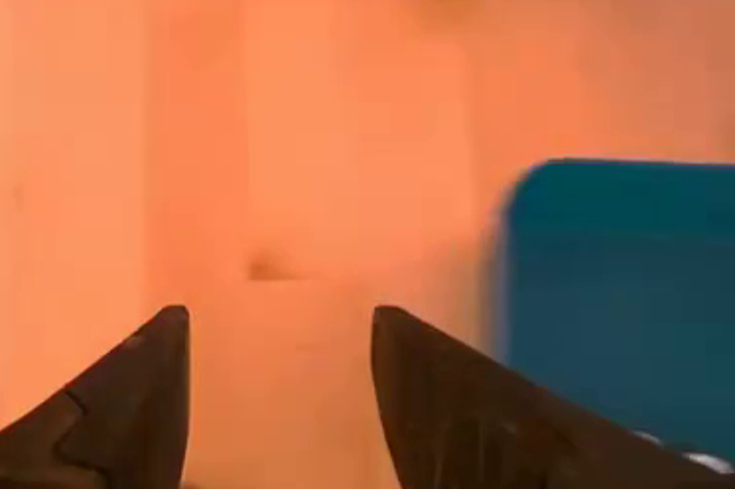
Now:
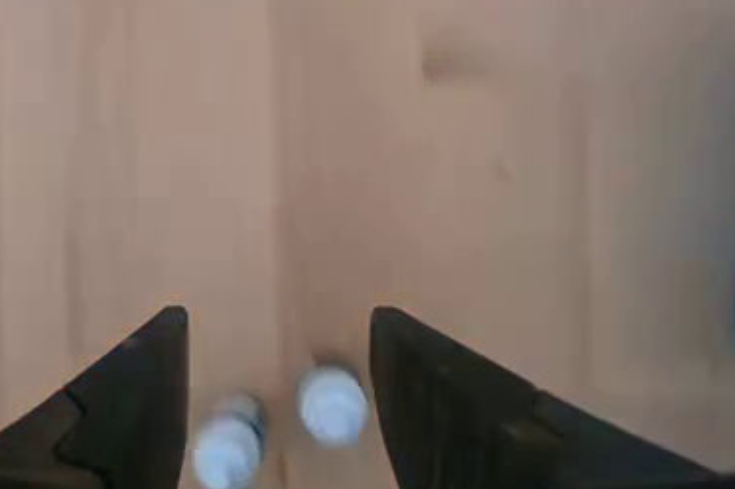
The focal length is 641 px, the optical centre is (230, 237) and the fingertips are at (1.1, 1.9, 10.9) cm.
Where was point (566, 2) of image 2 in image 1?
[356, 224]
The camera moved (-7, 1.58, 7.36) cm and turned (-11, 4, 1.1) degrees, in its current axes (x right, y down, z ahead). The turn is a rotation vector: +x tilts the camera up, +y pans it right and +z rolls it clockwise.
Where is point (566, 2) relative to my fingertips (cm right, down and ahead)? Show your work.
Same point in image 1: (356, 224)
Lens distortion: small
Without the rotation = (356, 224) rotated by (11, -4, -1.1) degrees = (311, 98)
Shift in x = 311 - 566 = -255 px
Pixels from centre = 311 - 230 = 81 px
Depth = (focal length * move right - pixels from centre * move ahead) / shift = (641 * (-7) - 81 * 7.36) / (-255) = (-4487 - 596.16) / (-255) = -5083.16 / (-255) = 19.9 cm
Right of the camera = (x - centre x) * depth / focal length = (566 - 230) * 19.9 / 641 = 10.4 cm
Down from the camera = (y - centre y) * depth / focal length = (2 - 237) * 19.9 / 641 = -7.3 cm
Offset = (right, down, depth) - fingertips = (10.4, -7.3, 19.9) - (1.1, 1.9, 10.9) = (9.3, -9.2, 9.0) cm
Between the fingers? no
